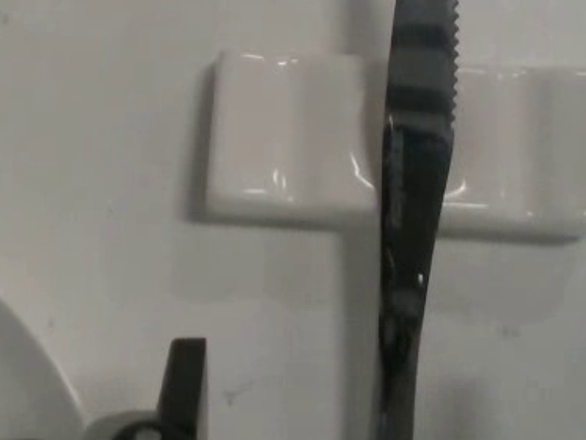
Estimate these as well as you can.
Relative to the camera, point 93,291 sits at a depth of 251 mm.
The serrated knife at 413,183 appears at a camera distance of 247 mm.
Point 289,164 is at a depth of 248 mm.
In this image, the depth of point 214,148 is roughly 247 mm.
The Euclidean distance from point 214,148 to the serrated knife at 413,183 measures 52 mm.
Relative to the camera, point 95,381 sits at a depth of 248 mm.
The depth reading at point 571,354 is 260 mm.
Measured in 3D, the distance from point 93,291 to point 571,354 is 128 mm.
